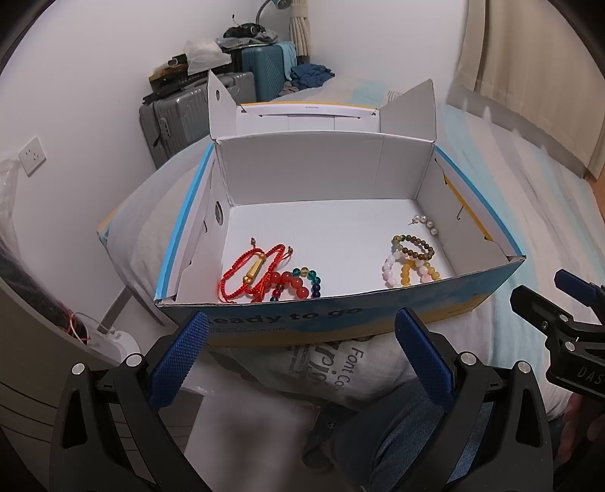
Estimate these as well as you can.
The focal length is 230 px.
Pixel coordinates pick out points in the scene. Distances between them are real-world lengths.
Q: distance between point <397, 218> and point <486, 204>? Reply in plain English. The real-world distance between point <397, 218> and point <486, 204> is approximately 156 mm.
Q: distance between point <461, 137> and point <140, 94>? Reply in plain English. The real-world distance between point <461, 137> and point <140, 94> is approximately 1247 mm.
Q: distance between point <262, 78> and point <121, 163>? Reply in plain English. The real-world distance between point <262, 78> and point <121, 163> is approximately 688 mm.
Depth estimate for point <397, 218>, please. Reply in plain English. The z-distance from the camera to point <397, 218> is 352 mm.
